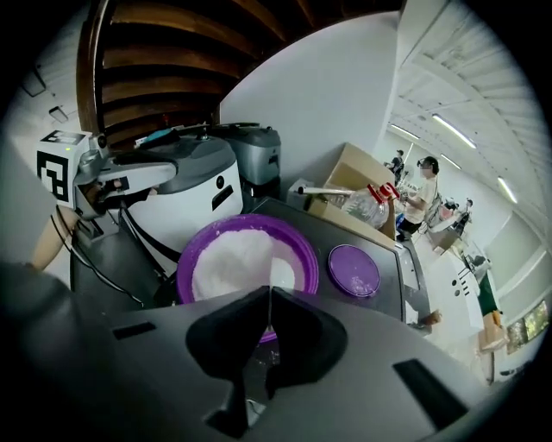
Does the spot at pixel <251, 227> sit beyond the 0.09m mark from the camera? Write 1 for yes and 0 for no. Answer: 1
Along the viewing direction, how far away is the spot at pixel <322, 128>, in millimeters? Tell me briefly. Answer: The depth of the spot at pixel <322, 128> is 969mm.
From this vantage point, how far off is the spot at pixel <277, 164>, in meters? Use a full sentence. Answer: The range from the camera to the spot at pixel <277, 164> is 1.089m.
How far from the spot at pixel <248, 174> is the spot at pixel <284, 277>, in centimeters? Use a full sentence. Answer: The direct distance between the spot at pixel <284, 277> and the spot at pixel <248, 174> works out to 91.7cm.
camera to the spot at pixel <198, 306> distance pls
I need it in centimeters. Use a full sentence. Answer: The spot at pixel <198, 306> appears at a camera distance of 6.3cm.
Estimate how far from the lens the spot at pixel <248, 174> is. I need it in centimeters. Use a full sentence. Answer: The spot at pixel <248, 174> lies at roughly 92.1cm from the camera.
